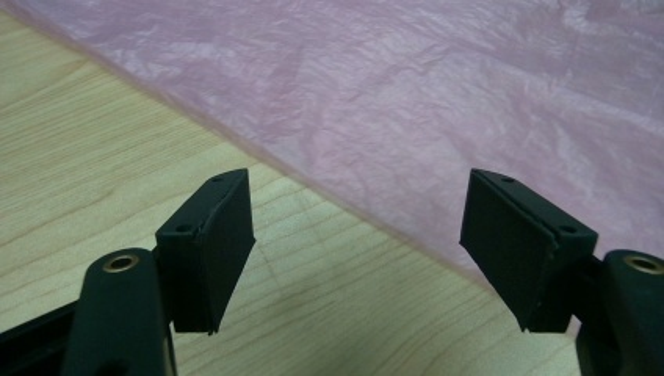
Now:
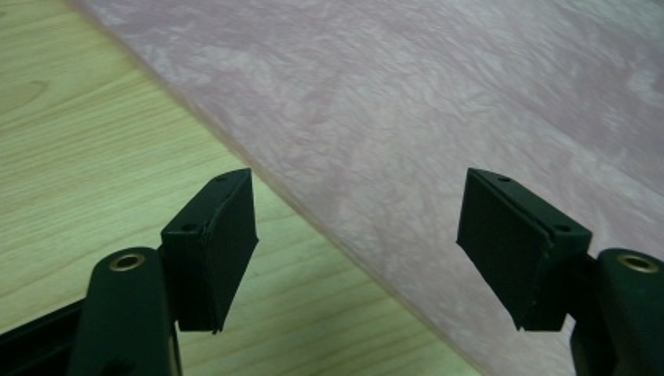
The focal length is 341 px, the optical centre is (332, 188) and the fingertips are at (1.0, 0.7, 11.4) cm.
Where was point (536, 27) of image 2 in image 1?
out of view
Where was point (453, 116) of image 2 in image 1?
[411, 68]
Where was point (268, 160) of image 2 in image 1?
[245, 130]
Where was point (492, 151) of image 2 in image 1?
[452, 91]
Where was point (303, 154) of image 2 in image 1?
[277, 120]
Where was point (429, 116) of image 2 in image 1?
[389, 72]
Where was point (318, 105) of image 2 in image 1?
[285, 77]
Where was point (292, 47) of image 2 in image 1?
[253, 34]
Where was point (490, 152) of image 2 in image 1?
[451, 93]
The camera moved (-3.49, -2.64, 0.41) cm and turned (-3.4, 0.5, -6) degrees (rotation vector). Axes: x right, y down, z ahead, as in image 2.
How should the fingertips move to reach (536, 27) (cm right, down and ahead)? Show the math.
Match in image 1: out of view, so can't triangulate
Depth ≈ 19.7 cm
Right of the camera ≈ 11.9 cm
Down from the camera ≈ -9.4 cm
From the fingertips = (right, down, depth) - fingertips = (11.9, -9.4, 19.7) - (1.0, 0.7, 11.4) = (10.9, -10.1, 8.3) cm
Between the fingers? no
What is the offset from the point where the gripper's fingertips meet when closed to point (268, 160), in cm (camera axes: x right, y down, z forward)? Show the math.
Match in image 1: (245, 130)
Lens distortion: small
Corrected for the turn = (245, 130) rotated by (3.4, -0.5, 6) degrees = (248, 100)
Shift in y = 100 - 160 = -60 px
Pixels from centre = 100 - 188 = -88 px
Depth = (focal length · move down - pixels from centre · move ahead) / shift = (341 · (-2.64) - (-88) · 0.41) / (-60) = (-900.24 - (-36.08)) / (-60) = -864.16 / (-60) = 14.4 cm
Right of the camera = (x - centre x) · depth / focal length = (268 - 332) · 14.4 / 341 = -2.7 cm
Down from the camera = (y - centre y) · depth / focal length = (160 - 188) · 14.4 / 341 = -1.2 cm
From the fingertips = (right, down, depth) - fingertips = (-2.7, -1.2, 14.4) - (1.0, 0.7, 11.4) = (-3.7, -1.9, 3.0) cm
Between the fingers? no
